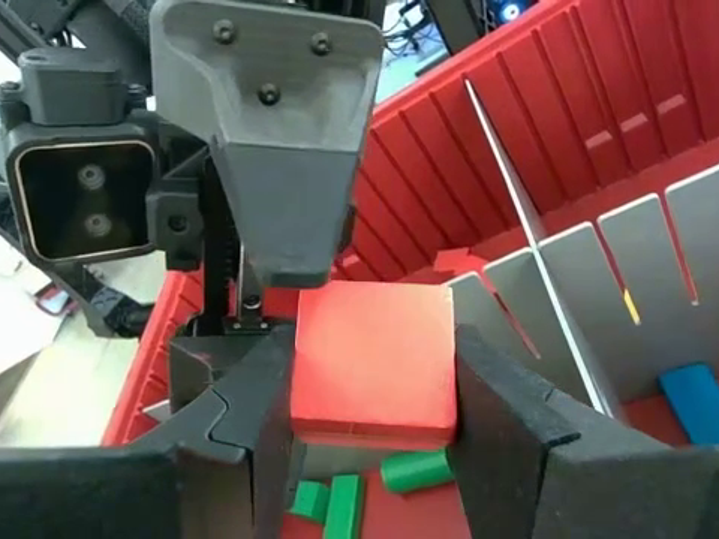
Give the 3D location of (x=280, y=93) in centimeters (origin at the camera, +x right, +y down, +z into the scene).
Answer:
(-2.2, -4.8, 13.1)

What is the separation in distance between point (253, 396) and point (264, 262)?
36mm

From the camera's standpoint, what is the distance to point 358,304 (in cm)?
10.1

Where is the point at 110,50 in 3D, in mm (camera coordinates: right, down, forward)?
(-107, -94, 201)

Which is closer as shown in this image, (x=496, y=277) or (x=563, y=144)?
(x=496, y=277)

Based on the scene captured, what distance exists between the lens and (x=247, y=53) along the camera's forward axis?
0.423 feet

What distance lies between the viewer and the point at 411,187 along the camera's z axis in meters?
0.486

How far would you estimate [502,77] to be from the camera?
0.413 m

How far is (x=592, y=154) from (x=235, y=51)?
1.368 feet

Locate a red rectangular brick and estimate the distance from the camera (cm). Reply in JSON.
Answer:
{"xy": [373, 364], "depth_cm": 9.6}

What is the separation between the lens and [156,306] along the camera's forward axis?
448 millimetres

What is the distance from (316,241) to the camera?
104mm

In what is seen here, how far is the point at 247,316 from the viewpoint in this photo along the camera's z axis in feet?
0.644

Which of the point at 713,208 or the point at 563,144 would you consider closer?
the point at 713,208

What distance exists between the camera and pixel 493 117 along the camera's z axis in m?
0.437

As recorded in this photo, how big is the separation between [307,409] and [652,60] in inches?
17.52

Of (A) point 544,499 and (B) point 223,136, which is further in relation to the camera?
(B) point 223,136

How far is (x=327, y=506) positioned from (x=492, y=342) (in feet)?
0.764
